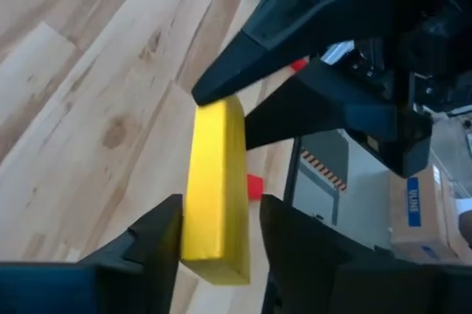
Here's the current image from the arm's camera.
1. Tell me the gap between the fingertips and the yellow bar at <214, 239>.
approximately 2.5 centimetres
